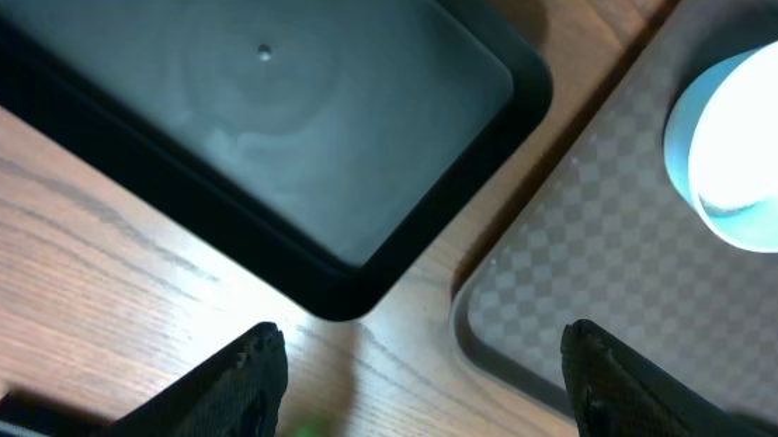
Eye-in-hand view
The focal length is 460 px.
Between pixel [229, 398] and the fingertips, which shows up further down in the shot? pixel [229, 398]
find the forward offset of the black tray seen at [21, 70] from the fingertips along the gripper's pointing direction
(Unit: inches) 6.8 in
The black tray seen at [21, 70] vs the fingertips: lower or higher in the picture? higher
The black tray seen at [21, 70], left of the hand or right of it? left
